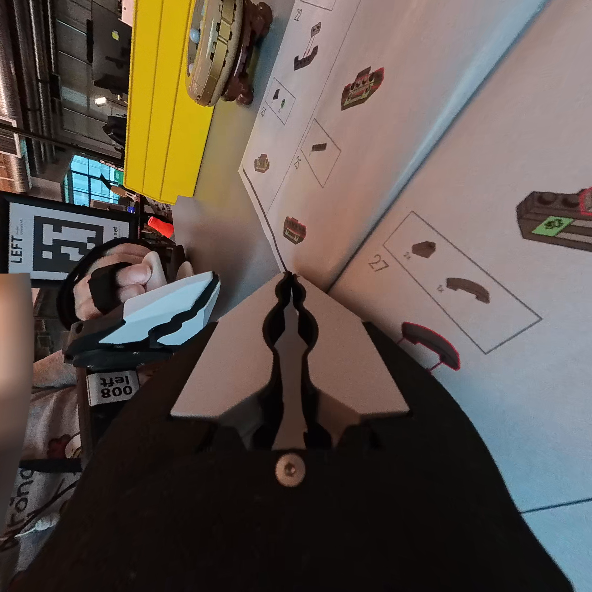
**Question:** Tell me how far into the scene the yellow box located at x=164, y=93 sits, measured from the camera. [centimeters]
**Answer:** about 32.6 cm

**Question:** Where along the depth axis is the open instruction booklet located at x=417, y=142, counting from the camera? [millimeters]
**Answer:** about 93 mm

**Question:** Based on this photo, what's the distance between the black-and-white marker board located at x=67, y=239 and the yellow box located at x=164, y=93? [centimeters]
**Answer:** about 63.9 cm

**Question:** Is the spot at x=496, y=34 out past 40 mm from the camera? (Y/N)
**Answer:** Y

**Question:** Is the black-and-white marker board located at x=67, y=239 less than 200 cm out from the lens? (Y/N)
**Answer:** Y

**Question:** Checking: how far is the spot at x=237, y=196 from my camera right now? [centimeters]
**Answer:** about 26.5 cm

